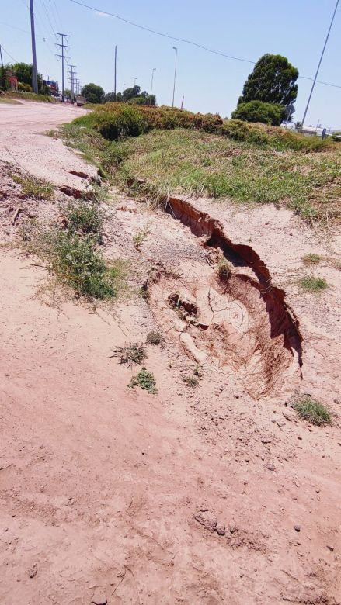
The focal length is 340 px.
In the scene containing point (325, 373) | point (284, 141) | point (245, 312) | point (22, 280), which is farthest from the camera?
point (284, 141)

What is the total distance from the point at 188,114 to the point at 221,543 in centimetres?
2157

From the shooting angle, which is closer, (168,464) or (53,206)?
(168,464)

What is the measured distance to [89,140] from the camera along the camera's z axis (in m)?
14.4

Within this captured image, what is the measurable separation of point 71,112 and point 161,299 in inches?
926

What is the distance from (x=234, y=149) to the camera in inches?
511

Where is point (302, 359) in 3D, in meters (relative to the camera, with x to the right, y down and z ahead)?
(1.67, 0.72, 4.27)

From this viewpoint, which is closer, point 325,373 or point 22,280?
point 325,373

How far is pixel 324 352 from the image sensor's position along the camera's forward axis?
14.1 feet

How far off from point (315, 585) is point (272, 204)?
25.8ft

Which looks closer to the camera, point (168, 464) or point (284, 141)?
point (168, 464)

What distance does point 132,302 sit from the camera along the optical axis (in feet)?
17.0

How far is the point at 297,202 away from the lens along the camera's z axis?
8.27 m

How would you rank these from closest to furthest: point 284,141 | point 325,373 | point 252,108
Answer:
point 325,373, point 284,141, point 252,108

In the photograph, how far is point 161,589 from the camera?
2207 millimetres

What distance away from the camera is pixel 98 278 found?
5.32 metres

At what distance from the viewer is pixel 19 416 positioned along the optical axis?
3.10m

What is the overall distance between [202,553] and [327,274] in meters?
4.79

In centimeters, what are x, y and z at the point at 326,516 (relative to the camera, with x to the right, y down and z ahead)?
(128, 175, 276)

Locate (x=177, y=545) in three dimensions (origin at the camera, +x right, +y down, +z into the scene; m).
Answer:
(0.05, 1.76, 2.44)

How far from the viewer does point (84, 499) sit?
2592 millimetres

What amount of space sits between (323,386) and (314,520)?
5.02ft

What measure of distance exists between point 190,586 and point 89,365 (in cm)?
224
